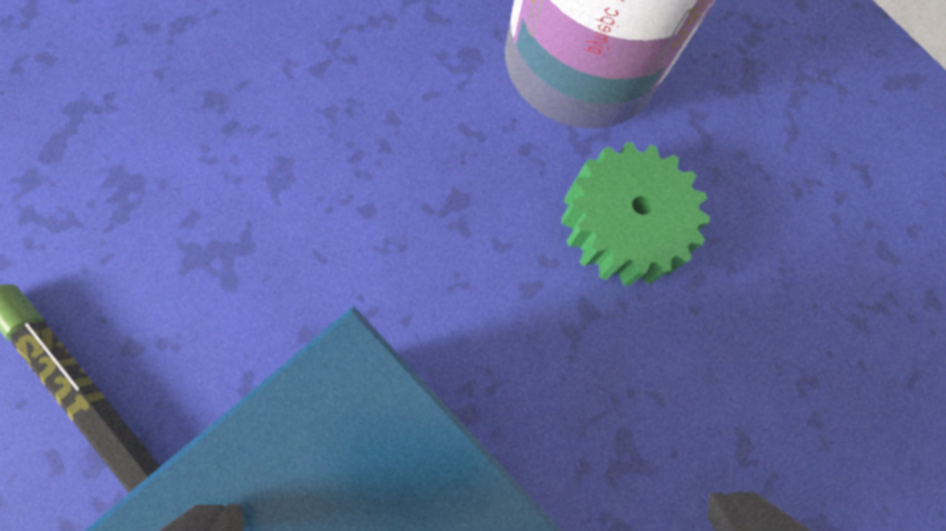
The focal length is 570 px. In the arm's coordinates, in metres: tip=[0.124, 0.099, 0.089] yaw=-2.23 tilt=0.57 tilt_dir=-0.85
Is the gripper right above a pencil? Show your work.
Pencil: pixel (69, 384)
Where the gripper would land: (472, 505)
Error right in the image ≈ -0.100 m
Error up in the image ≈ 0.028 m
Image right, in the arm's axes = (cos(yaw), sin(yaw)) = (cos(-2.23), sin(-2.23)) = (-0.612, -0.790)
Image up, in the arm's axes = (-sin(yaw), cos(yaw)) = (0.790, -0.612)
Move = error right × image right + error up × image up = -0.100 × (-0.612, -0.790) + 0.028 × (0.790, -0.612) = (0.083, 0.062) m
Goal = tip + move = (0.124, 0.099) + (0.083, 0.062) = (0.207, 0.161) m
Length of the move = √(0.083² + 0.062²) = 0.104 m
Lined up (within 0.02 m)? 0.104 ≥ 0.02, so no
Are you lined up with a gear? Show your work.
Gear: pixel (627, 231)
Where the gripper would land: (472, 505)
Error right in the image ≈ 0.053 m
Error up in the image ≈ 0.073 m
Image right, in the arm's axes = (cos(yaw), sin(yaw)) = (cos(-2.23), sin(-2.23)) = (-0.612, -0.790)
Image up, in the arm's axes = (-sin(yaw), cos(yaw)) = (0.790, -0.612)
Move = error right × image right + error up × image up = 0.053 × (-0.612, -0.790) + 0.073 × (0.790, -0.612) = (0.025, -0.087) m
Goal = tip + move = (0.124, 0.099) + (0.025, -0.087) = (0.149, 0.012) m
Length of the move = √(0.025² + (-0.087)²) = 0.091 m
Lined up (within 0.02 m)? 0.091 ≥ 0.02, so no
